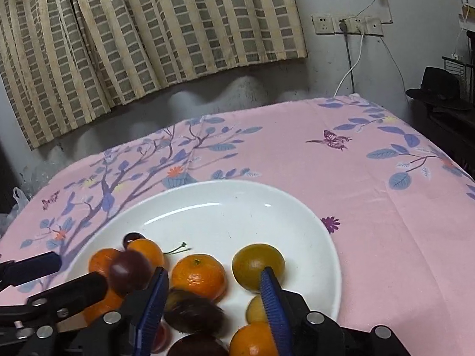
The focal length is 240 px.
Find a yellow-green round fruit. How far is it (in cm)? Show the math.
Pixel: (251, 260)
Opposite edges: (235, 278), (281, 253)
Apparent size = √((281 − 235)² + (278 − 253)²) = 52 px
Physical size ≈ 3.8 cm
Depth = focal length × physical size ÷ apparent size = 240 × 3.8 ÷ 52 = 17.5 cm
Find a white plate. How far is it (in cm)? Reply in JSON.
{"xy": [221, 216], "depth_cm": 25.2}
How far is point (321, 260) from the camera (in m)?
0.16
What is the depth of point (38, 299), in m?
0.09
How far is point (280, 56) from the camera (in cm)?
68.8
